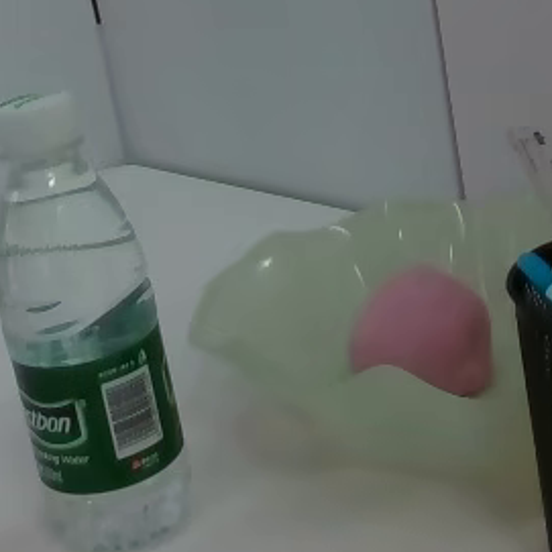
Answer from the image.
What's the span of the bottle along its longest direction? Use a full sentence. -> The length of the bottle is about 7 inches.
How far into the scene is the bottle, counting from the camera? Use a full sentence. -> Looking through the camera, the bottle is about 18 inches away.
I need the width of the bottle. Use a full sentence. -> The breadth of the bottle is about 2 inches.
